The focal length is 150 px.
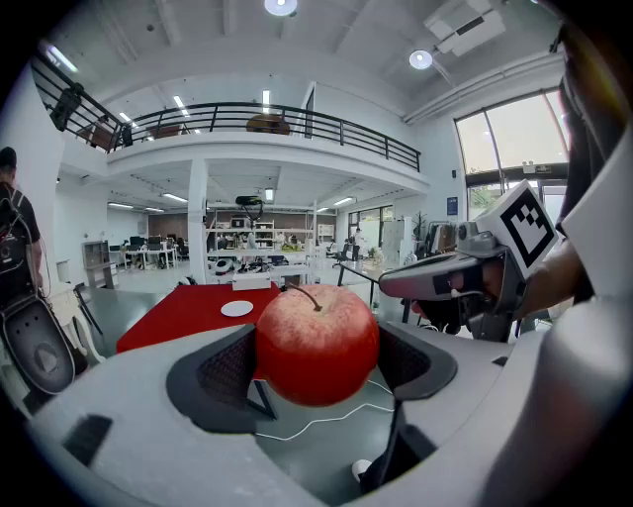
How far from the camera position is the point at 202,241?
2.149m

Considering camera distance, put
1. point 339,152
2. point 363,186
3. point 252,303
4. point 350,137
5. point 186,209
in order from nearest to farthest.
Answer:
point 252,303, point 339,152, point 350,137, point 363,186, point 186,209

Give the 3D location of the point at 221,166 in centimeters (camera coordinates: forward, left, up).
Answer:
(280.0, 215.5, 191.1)

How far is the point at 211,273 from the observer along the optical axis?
2.401m

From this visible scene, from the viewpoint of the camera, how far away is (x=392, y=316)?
1893 mm

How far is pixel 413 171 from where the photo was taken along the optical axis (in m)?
3.252

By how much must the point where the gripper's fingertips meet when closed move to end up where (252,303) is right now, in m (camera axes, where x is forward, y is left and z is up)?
(0.625, 0.344, -0.226)

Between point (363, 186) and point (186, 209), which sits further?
point (186, 209)

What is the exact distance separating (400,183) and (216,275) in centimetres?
445.3

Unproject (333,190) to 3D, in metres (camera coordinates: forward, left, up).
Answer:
(4.930, -0.615, 2.083)

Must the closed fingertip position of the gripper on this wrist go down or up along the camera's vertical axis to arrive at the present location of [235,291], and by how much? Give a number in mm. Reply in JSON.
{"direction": "down", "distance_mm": 204}

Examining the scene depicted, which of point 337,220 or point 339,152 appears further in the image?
point 337,220

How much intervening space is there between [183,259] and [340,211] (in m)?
7.815

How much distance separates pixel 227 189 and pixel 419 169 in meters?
6.196

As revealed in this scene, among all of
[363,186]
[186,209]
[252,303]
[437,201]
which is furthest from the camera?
[186,209]

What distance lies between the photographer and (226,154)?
2.014 m

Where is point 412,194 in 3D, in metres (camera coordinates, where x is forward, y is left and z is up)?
(4.090, -3.070, 1.786)

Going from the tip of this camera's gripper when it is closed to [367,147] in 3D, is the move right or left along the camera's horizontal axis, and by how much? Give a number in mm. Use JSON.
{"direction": "right", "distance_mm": 1217}

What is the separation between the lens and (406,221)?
392.0 cm

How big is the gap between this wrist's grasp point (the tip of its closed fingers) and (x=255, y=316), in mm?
628

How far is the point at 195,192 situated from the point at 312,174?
2684mm

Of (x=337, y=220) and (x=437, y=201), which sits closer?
(x=437, y=201)

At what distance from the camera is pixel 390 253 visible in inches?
179.44

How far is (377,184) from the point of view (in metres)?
4.095

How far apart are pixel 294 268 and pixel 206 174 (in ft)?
8.019

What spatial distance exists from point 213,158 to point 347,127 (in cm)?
290.6

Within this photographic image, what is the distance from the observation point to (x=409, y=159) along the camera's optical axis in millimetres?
3499
